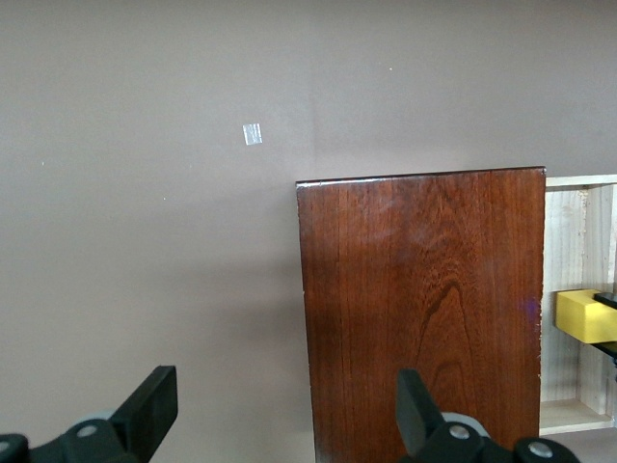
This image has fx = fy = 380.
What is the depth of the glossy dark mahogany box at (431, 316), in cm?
40.9
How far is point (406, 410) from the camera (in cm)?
13.1
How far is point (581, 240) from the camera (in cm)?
48.9
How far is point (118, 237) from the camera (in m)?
0.57
